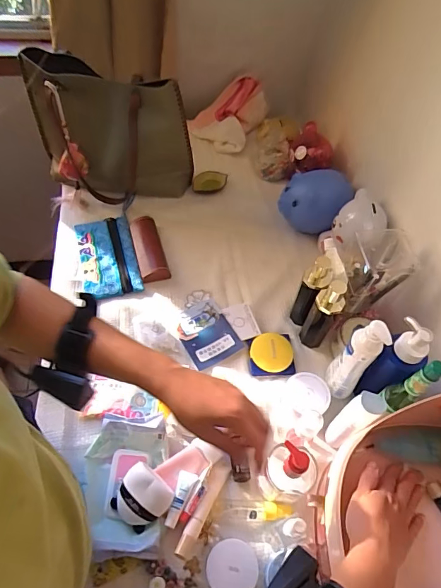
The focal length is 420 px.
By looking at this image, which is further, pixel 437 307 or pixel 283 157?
pixel 283 157

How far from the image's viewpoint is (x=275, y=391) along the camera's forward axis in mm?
736

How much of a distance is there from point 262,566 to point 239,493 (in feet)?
0.326

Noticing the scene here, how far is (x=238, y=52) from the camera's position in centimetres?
111.6

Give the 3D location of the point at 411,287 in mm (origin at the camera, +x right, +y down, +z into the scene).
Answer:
(349, -11, 764)

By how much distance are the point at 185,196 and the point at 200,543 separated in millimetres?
711

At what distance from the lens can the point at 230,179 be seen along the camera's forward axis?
1.073 m

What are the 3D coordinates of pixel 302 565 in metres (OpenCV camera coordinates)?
(0.083, 0.275, 0.424)

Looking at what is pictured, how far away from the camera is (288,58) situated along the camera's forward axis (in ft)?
3.521

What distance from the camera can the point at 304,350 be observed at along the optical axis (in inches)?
31.40

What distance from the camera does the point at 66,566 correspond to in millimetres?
403

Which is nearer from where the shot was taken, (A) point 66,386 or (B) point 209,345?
(A) point 66,386

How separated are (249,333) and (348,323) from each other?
0.592ft

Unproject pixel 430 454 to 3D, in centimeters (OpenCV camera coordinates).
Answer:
(27.6, 21.2, 55.2)

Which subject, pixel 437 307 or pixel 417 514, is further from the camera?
pixel 437 307

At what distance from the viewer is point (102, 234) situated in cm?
89.9

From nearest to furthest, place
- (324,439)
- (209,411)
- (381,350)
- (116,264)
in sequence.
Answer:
(209,411) < (381,350) < (324,439) < (116,264)

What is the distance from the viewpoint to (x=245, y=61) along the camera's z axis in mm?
1129

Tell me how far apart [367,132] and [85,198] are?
784mm

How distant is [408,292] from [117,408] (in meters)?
0.555

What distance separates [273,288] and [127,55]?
2.524 feet

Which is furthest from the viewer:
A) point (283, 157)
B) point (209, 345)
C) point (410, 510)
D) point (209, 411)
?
point (283, 157)

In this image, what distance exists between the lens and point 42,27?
3.494 ft
